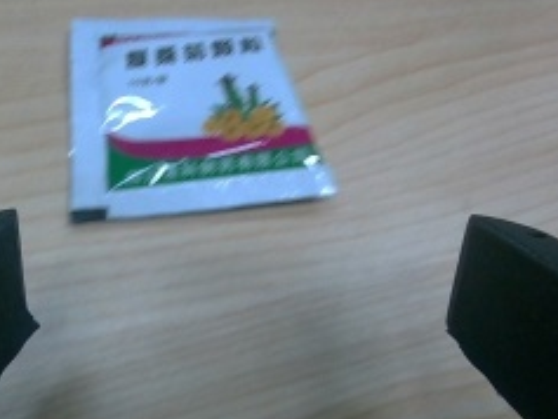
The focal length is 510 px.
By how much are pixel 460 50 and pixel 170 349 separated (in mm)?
153

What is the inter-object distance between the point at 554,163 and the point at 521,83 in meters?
0.037

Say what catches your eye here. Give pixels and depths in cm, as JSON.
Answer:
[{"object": "sachet", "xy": [191, 118], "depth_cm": 14.7}]

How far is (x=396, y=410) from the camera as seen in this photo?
116 mm

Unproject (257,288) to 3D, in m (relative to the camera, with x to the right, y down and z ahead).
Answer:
(-0.006, 0.020, 0.127)

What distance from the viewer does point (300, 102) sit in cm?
17.0

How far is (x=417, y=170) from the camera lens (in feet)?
0.527

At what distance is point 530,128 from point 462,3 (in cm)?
6.9

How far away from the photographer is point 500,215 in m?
0.155

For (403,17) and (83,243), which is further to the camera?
(403,17)

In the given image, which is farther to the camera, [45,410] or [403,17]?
[403,17]

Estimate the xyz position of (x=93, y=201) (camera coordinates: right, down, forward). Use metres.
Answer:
(-0.050, -0.002, 0.131)

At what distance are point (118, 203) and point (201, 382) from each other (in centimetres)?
5.2

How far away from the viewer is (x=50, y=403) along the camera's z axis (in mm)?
102

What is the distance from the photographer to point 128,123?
0.474ft

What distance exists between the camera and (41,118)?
5.74 inches

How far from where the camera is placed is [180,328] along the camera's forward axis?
0.384 ft

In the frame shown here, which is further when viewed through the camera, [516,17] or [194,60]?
[516,17]
